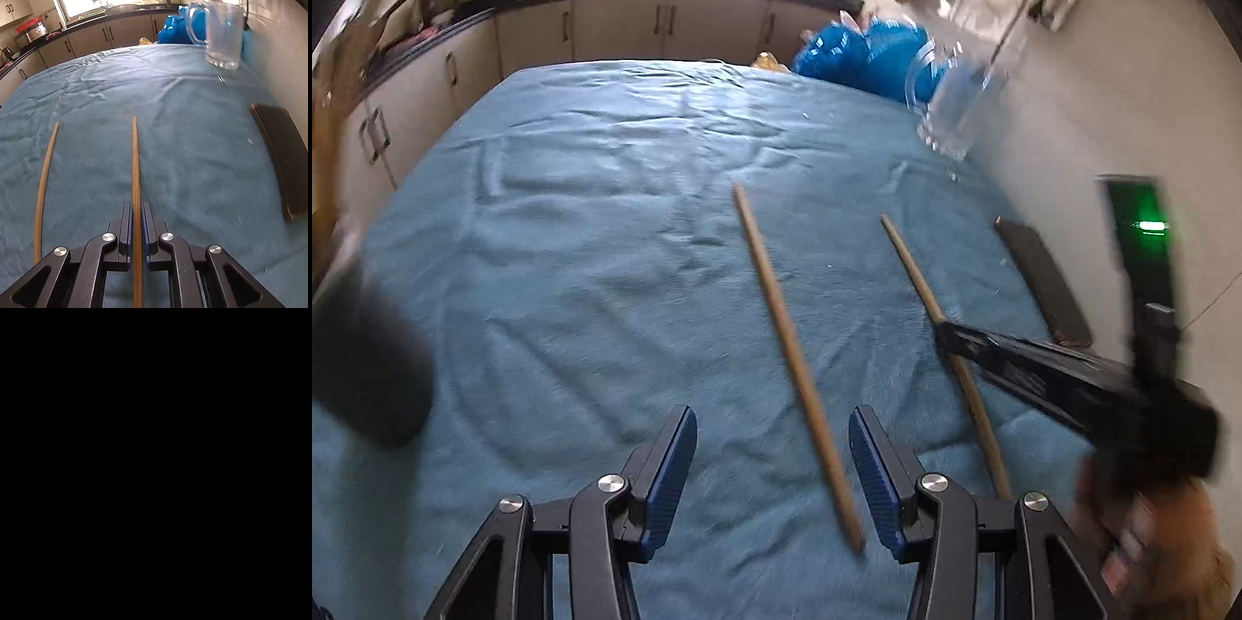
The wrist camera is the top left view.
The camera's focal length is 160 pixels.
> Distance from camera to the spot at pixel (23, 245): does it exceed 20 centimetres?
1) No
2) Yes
1
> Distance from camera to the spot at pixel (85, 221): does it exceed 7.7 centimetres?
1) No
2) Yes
2
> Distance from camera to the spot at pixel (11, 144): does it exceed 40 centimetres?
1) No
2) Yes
1
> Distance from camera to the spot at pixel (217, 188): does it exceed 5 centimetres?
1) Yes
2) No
1
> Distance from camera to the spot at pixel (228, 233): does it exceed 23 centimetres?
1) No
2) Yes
1
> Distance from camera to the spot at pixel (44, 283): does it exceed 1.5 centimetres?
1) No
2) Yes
2
